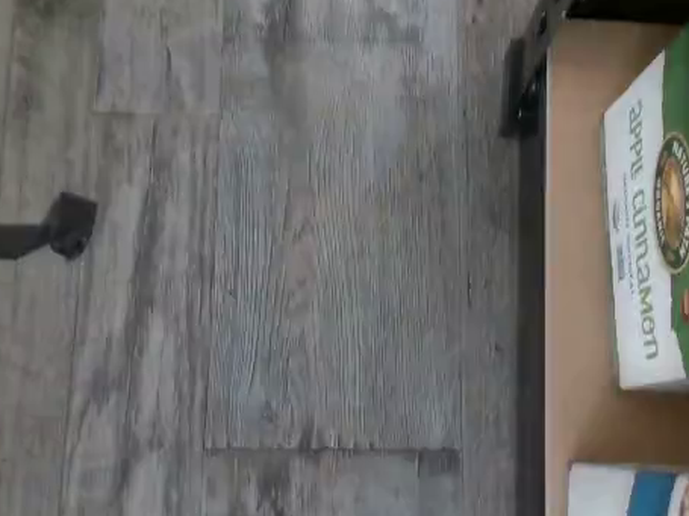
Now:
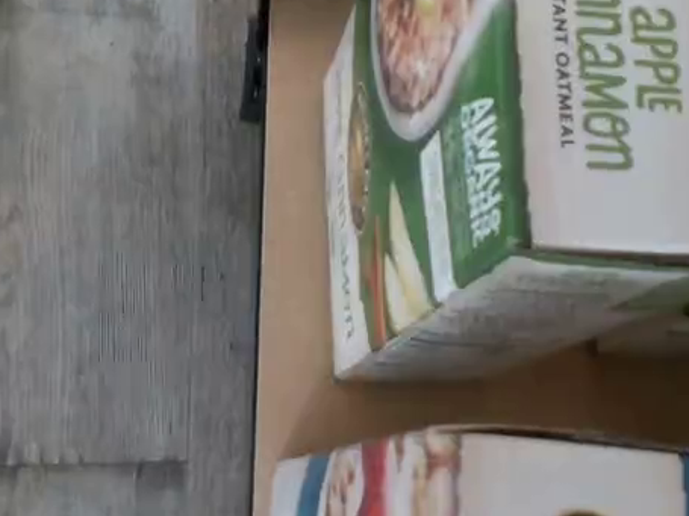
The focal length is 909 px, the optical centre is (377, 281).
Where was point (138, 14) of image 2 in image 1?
[404, 38]
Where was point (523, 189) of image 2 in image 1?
out of view
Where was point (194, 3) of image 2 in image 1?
[454, 26]
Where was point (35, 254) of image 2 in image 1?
[325, 263]
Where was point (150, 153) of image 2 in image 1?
[419, 169]
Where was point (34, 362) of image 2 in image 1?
[328, 359]
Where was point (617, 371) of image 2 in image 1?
out of view
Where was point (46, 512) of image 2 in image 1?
[344, 490]
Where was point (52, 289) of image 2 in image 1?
[340, 294]
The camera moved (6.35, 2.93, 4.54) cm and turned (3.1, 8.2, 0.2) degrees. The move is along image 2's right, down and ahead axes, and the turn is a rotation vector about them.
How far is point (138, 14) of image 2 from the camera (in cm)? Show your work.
Same point in image 1: (404, 38)
Lens distortion: small
With the camera's turn undone = (404, 38) rotated by (-3.1, -8.2, -0.2) degrees = (273, 89)
Shift in x = 273 - 138 = 135 px
Pixels from centre = 273 - 377 = -104 px
Depth = (focal length × move right - pixels from centre × move ahead) / shift = (909 × 6.35 - (-104) × 4.54) / 135 = (5772.15 - (-472.16)) / 135 = 6244.31 / 135 = 46.3 cm
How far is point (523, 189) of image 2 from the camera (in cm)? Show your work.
Same point in image 1: out of view, so can't triangulate
Depth ≈ 17.1 cm
